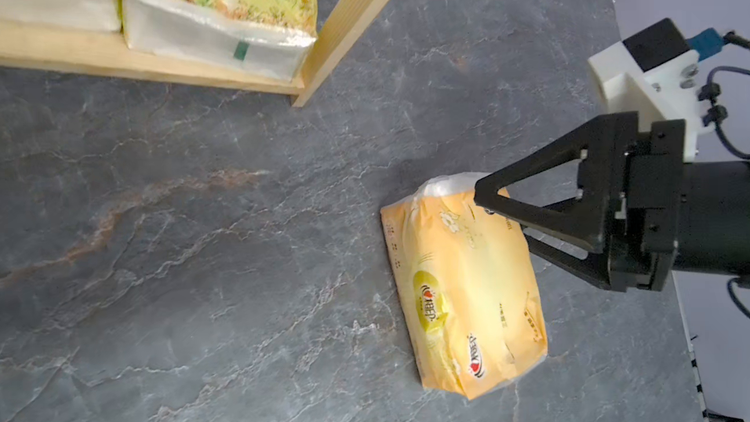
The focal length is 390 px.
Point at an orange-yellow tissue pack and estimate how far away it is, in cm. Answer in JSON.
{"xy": [461, 262], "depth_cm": 25.8}
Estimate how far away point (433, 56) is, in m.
0.34
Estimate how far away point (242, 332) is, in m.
0.23
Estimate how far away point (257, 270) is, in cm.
24.3
